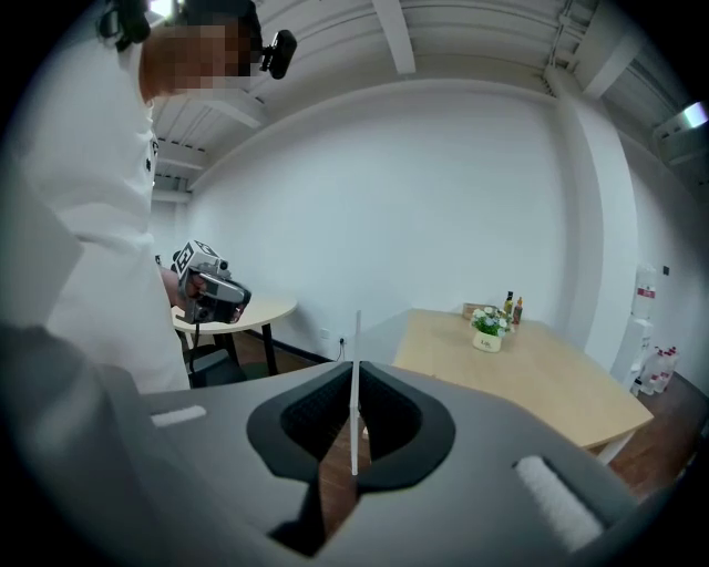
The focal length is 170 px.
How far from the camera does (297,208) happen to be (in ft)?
4.714

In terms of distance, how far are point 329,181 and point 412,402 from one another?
1540 millimetres

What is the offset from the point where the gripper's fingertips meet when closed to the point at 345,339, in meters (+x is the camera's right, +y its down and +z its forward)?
(-0.100, 0.463, 1.332)

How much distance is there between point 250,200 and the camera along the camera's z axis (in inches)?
66.09

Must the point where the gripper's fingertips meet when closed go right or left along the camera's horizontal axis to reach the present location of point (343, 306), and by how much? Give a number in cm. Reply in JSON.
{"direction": "left", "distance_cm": 10.3}

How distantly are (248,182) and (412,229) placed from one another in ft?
6.584

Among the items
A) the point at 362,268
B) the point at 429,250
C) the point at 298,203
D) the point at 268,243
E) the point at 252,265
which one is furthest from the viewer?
the point at 252,265

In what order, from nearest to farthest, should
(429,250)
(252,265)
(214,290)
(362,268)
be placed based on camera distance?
(214,290), (429,250), (362,268), (252,265)

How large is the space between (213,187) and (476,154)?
350.0cm

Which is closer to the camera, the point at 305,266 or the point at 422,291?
the point at 422,291

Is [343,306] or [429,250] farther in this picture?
[343,306]

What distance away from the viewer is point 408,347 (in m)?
0.659

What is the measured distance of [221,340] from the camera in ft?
2.933

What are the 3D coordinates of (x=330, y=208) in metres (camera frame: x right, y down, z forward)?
(-0.219, -0.607, 1.315)

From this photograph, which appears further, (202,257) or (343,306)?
(343,306)

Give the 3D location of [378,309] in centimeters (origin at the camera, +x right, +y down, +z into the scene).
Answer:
(16.5, 21.8, 128.0)

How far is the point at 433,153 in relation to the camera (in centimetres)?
95.5

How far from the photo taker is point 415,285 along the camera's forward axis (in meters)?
1.150

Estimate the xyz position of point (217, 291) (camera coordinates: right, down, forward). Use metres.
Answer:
(-0.235, 0.017, 0.234)

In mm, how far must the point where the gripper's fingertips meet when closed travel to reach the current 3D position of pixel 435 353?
636

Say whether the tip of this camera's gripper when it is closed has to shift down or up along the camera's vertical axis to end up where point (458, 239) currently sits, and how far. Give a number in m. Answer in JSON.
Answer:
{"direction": "up", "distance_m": 0.333}

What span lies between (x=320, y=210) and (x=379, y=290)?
0.836 meters

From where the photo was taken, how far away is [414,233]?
43.47 inches

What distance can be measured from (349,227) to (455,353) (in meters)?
1.096

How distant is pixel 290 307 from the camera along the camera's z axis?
1128 millimetres

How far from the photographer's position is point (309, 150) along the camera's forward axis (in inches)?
51.43

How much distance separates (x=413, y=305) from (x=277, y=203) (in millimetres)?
1605
